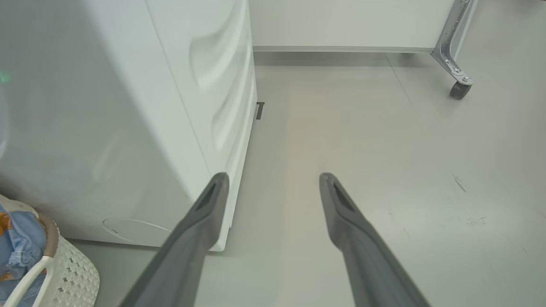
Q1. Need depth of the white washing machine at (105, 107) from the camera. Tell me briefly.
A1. Depth: 15.0 cm.

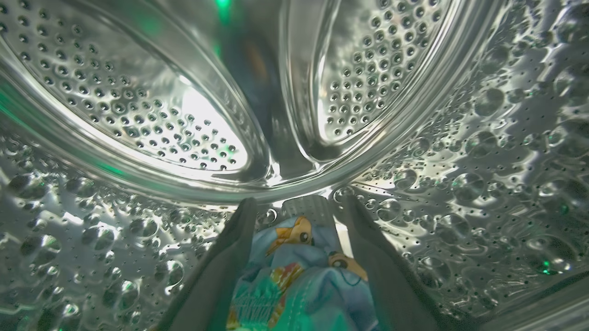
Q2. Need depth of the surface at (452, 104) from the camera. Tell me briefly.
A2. Depth: 23.4 cm.

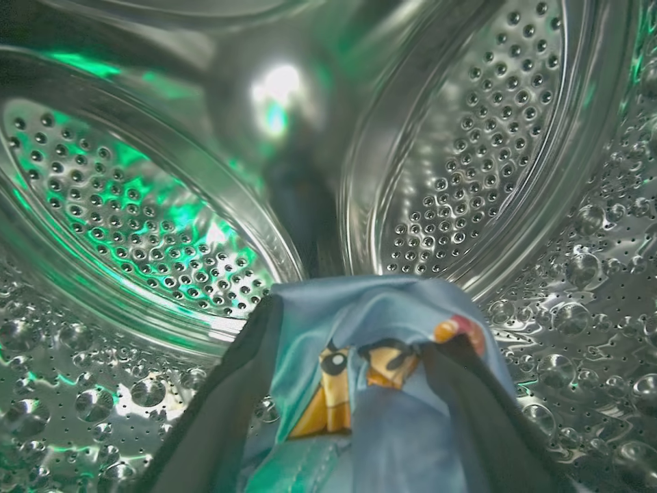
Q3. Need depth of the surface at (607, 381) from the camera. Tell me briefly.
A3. Depth: 20.2 cm.

